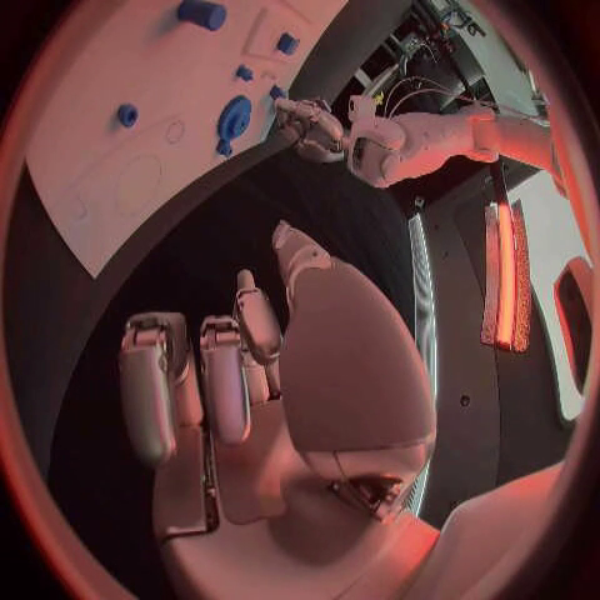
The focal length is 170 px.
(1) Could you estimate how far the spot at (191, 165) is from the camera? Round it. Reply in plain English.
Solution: That's 19cm.
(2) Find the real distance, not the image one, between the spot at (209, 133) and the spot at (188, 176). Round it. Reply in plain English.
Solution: Around 6cm, point to point.
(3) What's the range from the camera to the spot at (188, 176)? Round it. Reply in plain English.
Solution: Depth: 20cm.
